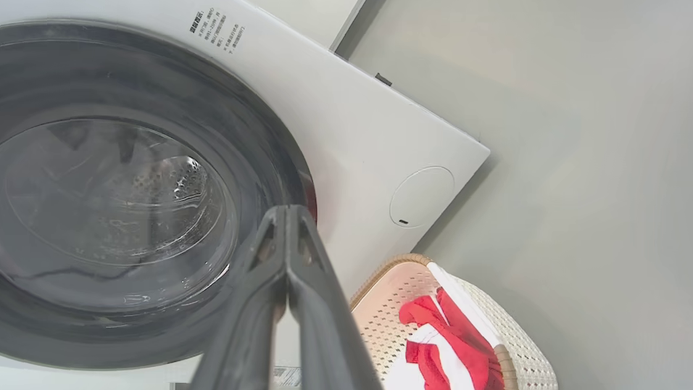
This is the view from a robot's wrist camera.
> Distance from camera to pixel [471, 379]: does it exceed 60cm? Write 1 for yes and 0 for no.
0
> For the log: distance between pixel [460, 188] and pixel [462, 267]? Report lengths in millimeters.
123mm.
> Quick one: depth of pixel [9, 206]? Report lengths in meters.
0.368m.
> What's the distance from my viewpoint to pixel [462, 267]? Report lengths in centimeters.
57.3cm.
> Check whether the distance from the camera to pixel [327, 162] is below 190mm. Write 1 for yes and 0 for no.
0
